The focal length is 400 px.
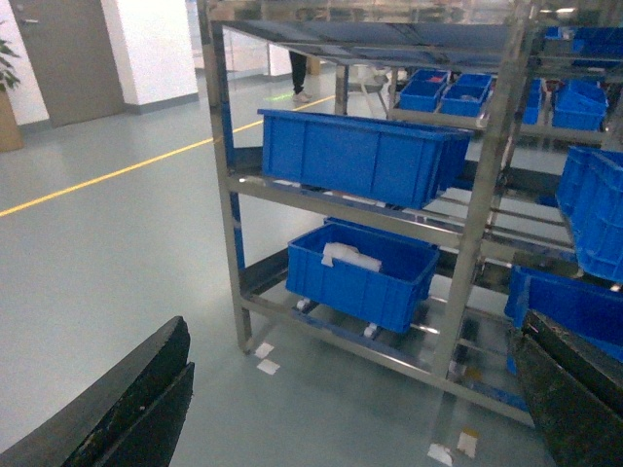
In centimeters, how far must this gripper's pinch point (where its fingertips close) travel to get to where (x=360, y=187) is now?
84.4

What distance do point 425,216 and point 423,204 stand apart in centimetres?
3.2

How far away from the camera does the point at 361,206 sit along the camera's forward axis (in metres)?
0.89

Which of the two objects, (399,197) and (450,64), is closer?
(399,197)

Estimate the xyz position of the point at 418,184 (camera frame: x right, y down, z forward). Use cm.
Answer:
(21.3, -13.0, 86.1)

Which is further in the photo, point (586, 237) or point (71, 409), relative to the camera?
point (586, 237)

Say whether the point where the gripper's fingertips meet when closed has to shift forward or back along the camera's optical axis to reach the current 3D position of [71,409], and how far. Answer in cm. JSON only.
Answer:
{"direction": "back", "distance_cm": 3.0}

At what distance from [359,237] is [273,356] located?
0.53 metres

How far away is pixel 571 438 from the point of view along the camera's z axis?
80mm

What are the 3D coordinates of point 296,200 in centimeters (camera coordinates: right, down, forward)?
(-6.0, -10.3, 95.8)

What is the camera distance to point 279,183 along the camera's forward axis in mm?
1047

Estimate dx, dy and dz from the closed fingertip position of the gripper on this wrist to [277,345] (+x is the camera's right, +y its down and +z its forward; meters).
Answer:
(-0.168, 0.358, 1.352)

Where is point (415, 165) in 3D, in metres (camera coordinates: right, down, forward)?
(0.204, -0.168, 0.851)

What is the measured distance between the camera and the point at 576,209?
2.884ft

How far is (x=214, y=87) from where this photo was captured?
0.94 metres

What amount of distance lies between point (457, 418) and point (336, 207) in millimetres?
772

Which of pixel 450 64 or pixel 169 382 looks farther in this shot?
pixel 450 64

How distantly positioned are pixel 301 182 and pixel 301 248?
0.891ft

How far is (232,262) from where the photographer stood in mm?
1193

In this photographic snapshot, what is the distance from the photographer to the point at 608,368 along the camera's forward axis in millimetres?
81

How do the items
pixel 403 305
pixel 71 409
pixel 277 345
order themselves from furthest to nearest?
1. pixel 277 345
2. pixel 403 305
3. pixel 71 409

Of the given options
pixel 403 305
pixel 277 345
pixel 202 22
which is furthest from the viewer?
pixel 277 345

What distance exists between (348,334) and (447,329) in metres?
0.31

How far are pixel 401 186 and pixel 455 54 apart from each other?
39.2cm

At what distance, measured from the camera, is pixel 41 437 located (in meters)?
0.07

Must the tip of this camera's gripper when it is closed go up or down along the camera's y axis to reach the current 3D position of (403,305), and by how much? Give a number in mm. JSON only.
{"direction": "down", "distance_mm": 151}

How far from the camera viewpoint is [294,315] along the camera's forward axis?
1191 mm
